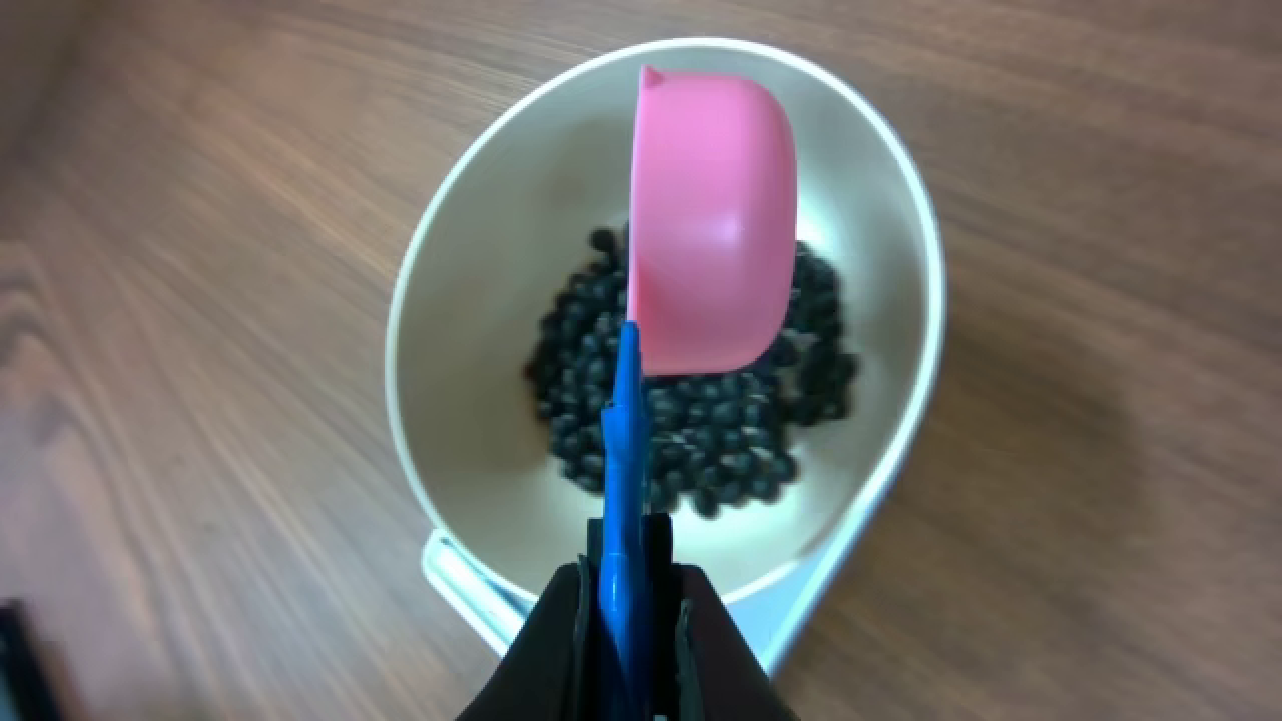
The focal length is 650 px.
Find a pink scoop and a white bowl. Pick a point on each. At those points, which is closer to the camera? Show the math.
Pink scoop: at (714, 153), depth ≈ 13.2 cm
White bowl: at (531, 191), depth ≈ 23.7 cm
Comparison: 13.2 < 23.7
Closer: pink scoop
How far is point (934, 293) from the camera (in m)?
0.147
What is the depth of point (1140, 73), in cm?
23.1
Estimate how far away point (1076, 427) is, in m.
0.216
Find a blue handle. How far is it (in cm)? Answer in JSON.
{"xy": [625, 421], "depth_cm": 9.5}
